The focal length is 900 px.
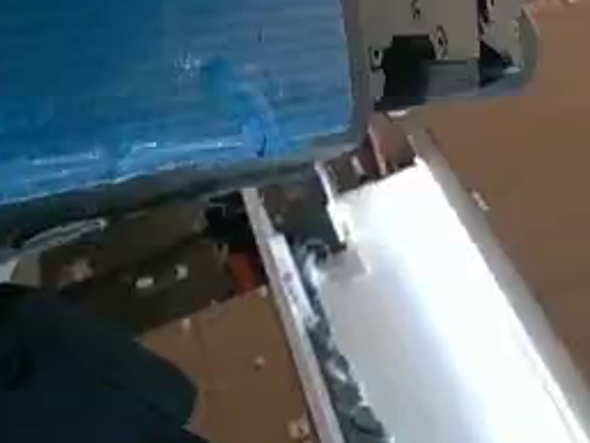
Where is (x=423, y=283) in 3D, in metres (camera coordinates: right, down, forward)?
(0.472, 0.228, 3.266)

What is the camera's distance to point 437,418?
2824mm

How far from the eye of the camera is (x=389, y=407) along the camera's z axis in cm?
292.2

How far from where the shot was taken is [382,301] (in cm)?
326.4

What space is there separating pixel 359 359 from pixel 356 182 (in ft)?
2.998

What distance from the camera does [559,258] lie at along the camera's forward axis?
268.5 cm

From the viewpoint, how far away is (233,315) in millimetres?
3040

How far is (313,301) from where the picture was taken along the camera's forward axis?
3.296 meters

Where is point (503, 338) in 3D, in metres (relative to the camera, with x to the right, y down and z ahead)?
(0.705, 0.394, 2.973)

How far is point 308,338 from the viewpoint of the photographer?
289.9 centimetres

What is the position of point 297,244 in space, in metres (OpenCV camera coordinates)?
(0.014, 0.094, 3.534)

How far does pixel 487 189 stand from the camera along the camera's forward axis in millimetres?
3005

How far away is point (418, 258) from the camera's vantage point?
336.6 centimetres
